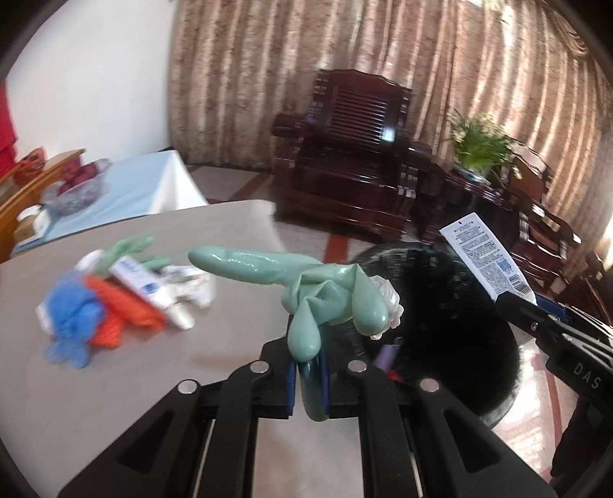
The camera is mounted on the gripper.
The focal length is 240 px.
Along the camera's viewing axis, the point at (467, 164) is 115.9 cm out.
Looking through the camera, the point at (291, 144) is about 117.5 cm away.
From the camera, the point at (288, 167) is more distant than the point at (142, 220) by 77.5 cm.
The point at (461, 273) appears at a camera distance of 38.2 cm.
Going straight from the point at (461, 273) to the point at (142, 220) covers 66.3 cm.
